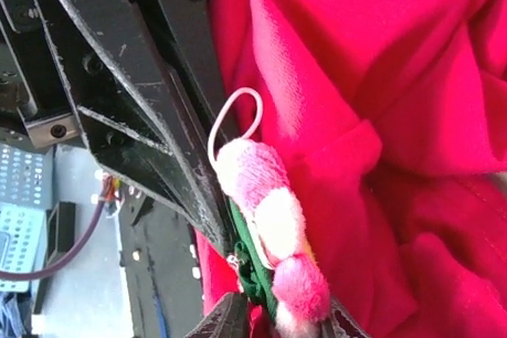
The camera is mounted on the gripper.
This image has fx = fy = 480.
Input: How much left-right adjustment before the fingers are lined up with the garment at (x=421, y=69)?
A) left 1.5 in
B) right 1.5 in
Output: B) right 1.5 in
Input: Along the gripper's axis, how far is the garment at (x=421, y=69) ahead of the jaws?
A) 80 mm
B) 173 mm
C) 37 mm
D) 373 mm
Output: C) 37 mm
